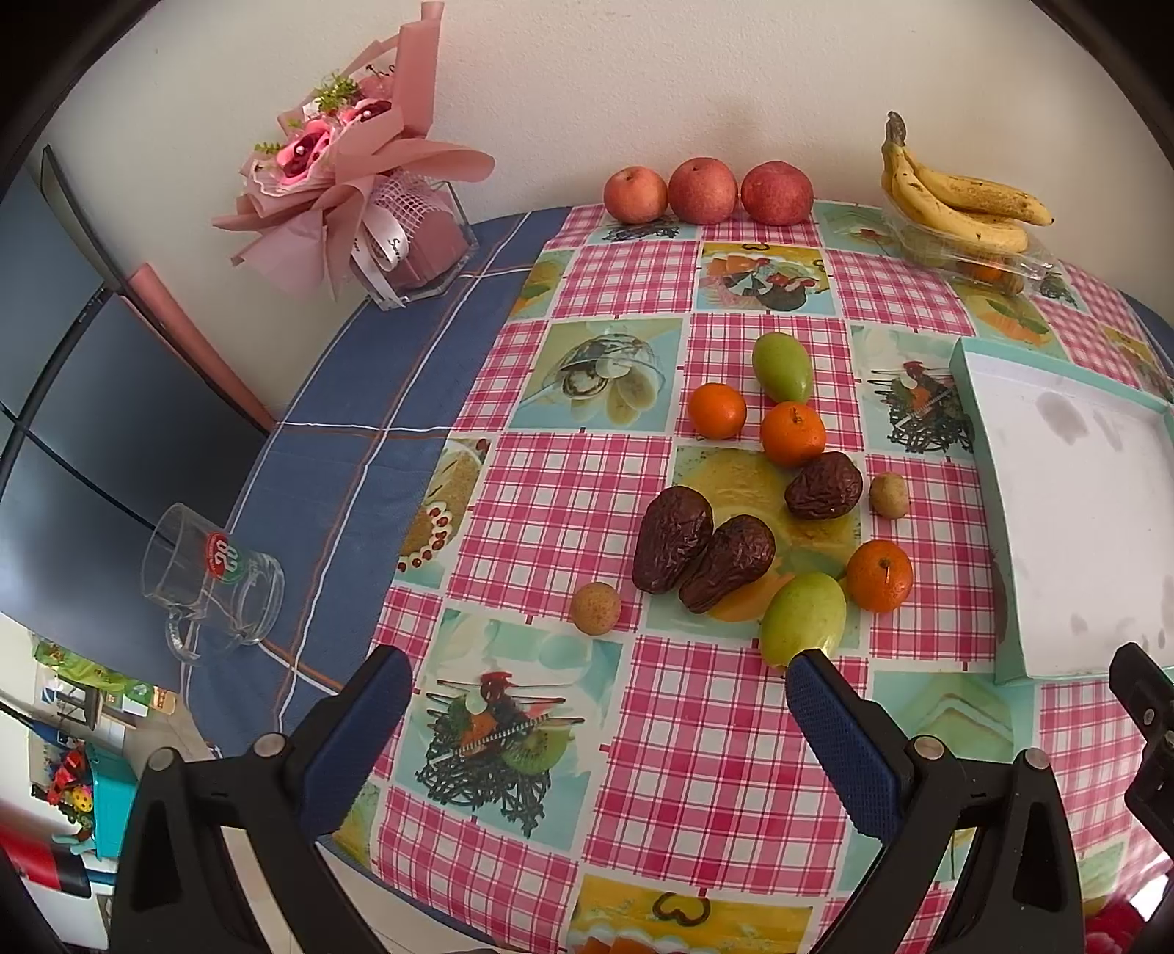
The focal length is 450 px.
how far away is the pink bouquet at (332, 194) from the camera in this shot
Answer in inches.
Maybe 10.0 in.

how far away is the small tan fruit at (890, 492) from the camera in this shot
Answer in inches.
Maybe 8.0 in.

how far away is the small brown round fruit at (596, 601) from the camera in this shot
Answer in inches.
Maybe 8.7 in.

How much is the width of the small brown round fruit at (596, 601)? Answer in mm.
Just about 25 mm.

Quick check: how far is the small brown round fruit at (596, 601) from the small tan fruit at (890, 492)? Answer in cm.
Just about 16.8 cm.

